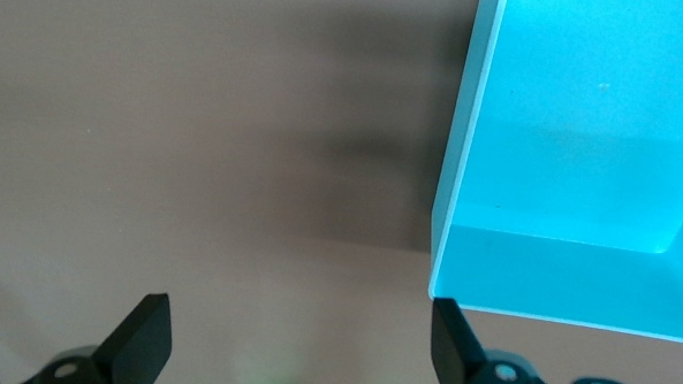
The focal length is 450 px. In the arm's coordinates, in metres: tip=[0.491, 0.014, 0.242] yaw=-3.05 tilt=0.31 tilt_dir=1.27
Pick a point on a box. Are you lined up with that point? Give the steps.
Box: pixel (566, 216)
Going straight down, the gripper lands at: (352, 105)
Offset right in the picture ~ 0.196 m
Offset up in the picture ~ -0.100 m
Picture right, in the arm's axes = (cos(yaw), sin(yaw)) = (cos(-3.05), sin(-3.05)) = (-0.996, -0.091)
Picture up, in the arm's axes = (-sin(yaw), cos(yaw)) = (0.091, -0.996)
Move = offset right * picture right + offset up * picture up = 0.196 * (-0.996, -0.091) + (-0.100) * (0.091, -0.996) = (-0.204, 0.082) m
Target = tip + move = (0.491, 0.014) + (-0.204, 0.082) = (0.287, 0.096) m
Length of the move = sqrt((-0.204)**2 + 0.082**2) = 0.220 m
Lined up (within 0.02 m)? 0.220 >= 0.02, so no
